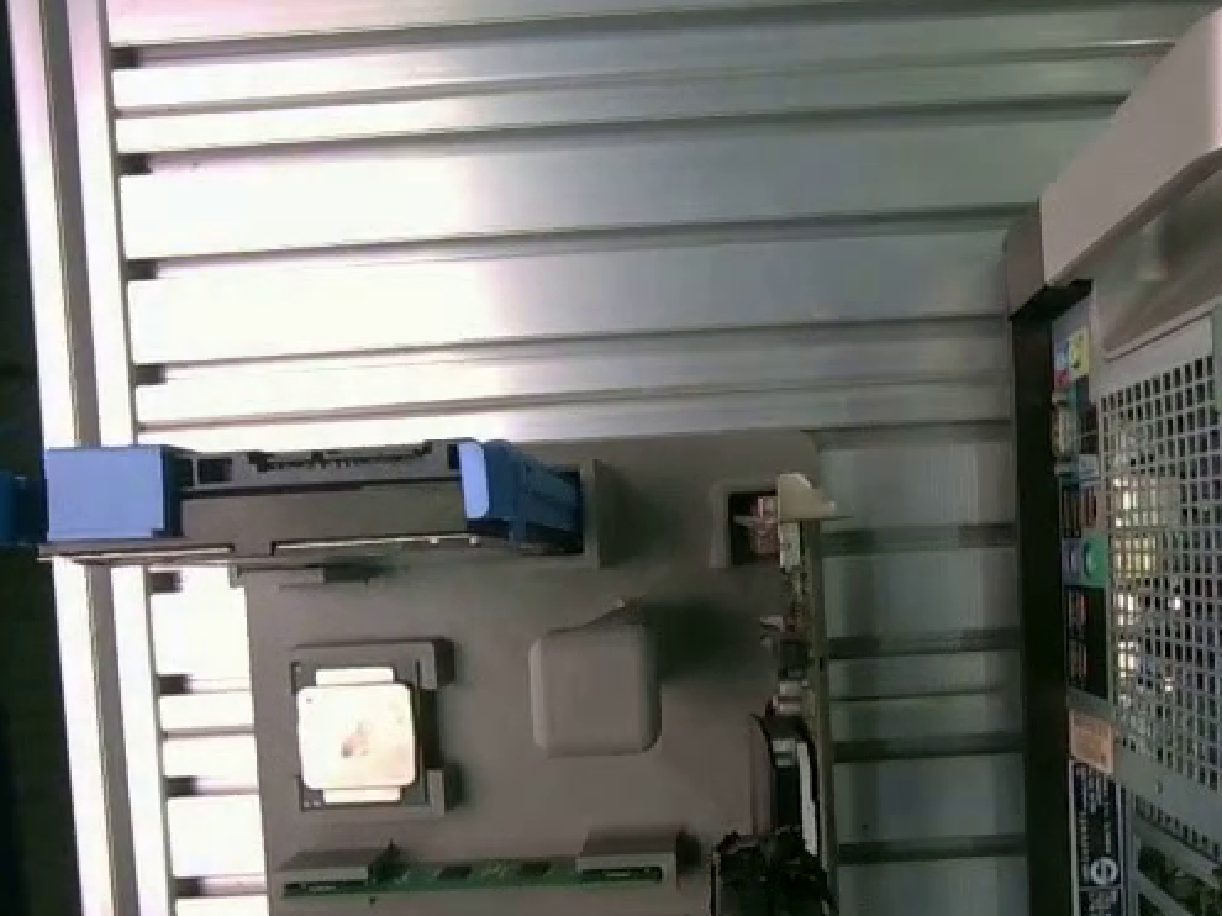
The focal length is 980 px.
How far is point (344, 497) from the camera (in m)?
0.215
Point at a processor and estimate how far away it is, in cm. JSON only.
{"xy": [354, 724], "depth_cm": 35.2}
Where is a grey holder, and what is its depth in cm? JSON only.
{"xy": [598, 690], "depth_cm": 22.5}
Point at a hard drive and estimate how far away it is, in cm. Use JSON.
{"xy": [324, 497], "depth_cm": 21.5}
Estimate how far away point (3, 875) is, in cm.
130.7
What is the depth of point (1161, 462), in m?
0.268
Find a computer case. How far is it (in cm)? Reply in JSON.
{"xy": [1178, 578], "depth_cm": 26.4}
